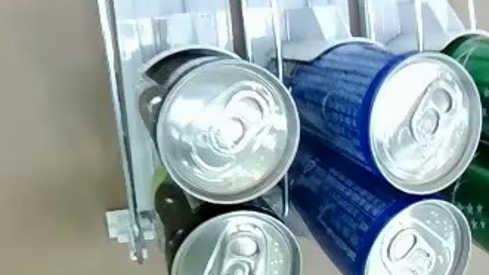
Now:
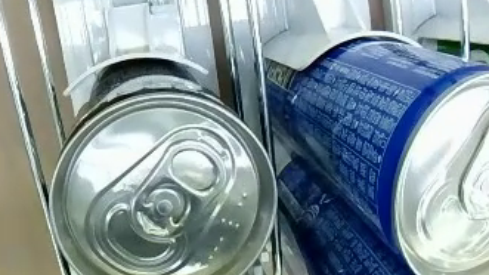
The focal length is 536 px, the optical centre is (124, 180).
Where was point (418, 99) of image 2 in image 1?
[382, 70]
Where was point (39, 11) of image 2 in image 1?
[103, 17]
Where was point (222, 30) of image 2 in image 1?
[240, 41]
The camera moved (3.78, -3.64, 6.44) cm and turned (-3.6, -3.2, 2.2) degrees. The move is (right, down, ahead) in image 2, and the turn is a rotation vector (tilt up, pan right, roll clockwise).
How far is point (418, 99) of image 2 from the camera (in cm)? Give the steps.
Same point in image 1: (382, 70)
Lens distortion: too large to triangulate
Depth by eye ≈ 10.5 cm
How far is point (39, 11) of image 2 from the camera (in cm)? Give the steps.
Same point in image 1: (103, 17)
Lens distortion: too large to triangulate
Depth by eye ≈ 22.4 cm
